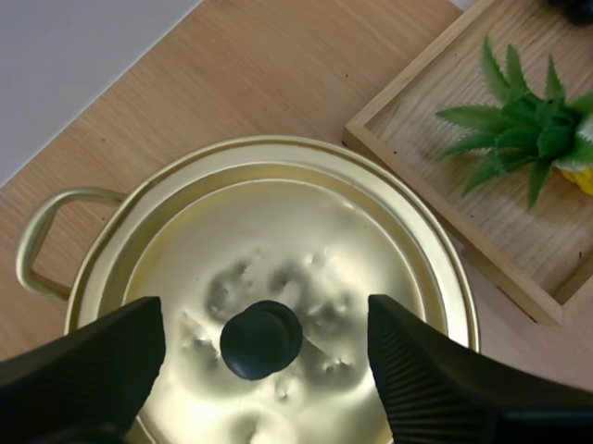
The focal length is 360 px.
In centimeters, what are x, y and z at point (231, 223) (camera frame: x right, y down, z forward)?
(-3.1, 0.3, 16.0)

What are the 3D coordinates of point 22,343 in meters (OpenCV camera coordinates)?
(-0.179, 0.082, 0.230)

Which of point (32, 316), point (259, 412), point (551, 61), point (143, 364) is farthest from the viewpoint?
point (32, 316)

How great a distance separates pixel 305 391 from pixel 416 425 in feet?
0.243

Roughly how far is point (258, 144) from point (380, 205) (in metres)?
0.060

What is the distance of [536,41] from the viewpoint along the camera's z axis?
0.228 meters

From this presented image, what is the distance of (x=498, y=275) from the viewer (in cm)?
20.1

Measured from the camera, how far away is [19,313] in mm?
234

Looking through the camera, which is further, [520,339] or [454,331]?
[520,339]

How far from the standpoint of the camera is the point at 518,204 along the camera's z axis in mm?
213

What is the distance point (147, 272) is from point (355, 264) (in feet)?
0.300

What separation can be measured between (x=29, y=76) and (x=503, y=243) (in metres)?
0.339

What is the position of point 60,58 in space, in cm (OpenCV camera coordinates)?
(-17.4, -11.5, 25.9)

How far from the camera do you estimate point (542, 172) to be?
0.608 feet

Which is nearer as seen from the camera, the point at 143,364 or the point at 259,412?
the point at 143,364

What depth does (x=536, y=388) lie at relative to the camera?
0.057m

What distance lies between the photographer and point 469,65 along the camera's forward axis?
22.8 cm

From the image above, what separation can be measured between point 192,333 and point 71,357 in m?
0.082

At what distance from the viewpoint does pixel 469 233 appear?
0.649 ft

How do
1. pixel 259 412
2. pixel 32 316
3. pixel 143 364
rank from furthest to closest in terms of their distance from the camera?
pixel 32 316, pixel 259 412, pixel 143 364

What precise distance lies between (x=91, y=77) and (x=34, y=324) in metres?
0.172

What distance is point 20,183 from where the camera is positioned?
247 millimetres

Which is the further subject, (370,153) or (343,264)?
(370,153)
